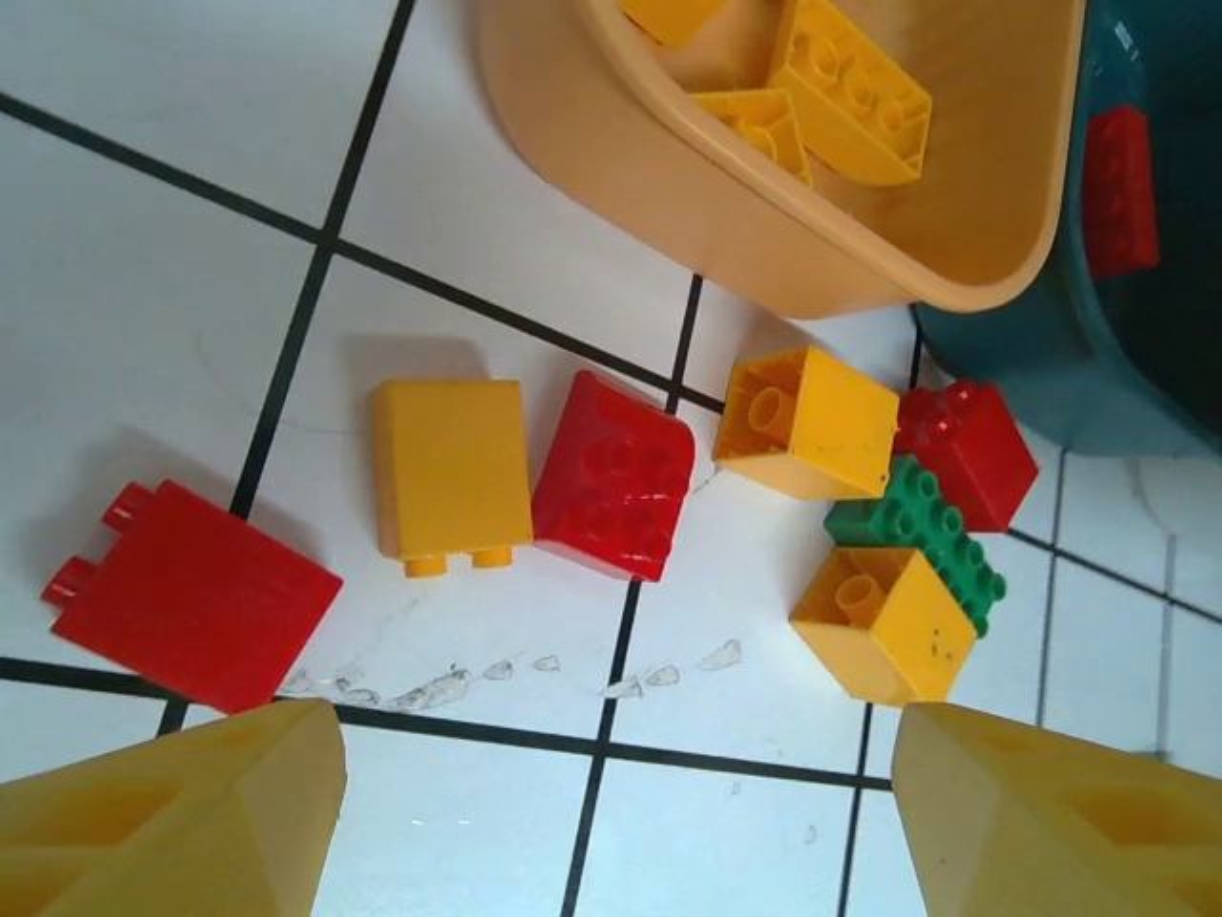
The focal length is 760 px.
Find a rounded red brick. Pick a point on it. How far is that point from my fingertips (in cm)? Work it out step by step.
Where the fingertips would meet: pixel (618, 738), depth ≈ 9.4 cm
Rounded red brick: pixel (611, 474), depth ≈ 18.2 cm
Forward = object depth - fingertip depth = 18.2 - 9.4 = 8.8 cm
Right of the fingertips ≈ 0.0 cm
Down from the fingertips ≈ -3.1 cm
Distance = √(forward² + right² + down²) = √(8.8² + 0.0² + (-3.1)²) = 9.3 cm
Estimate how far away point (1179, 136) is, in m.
0.352
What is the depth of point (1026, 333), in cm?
23.5
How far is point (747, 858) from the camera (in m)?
0.217
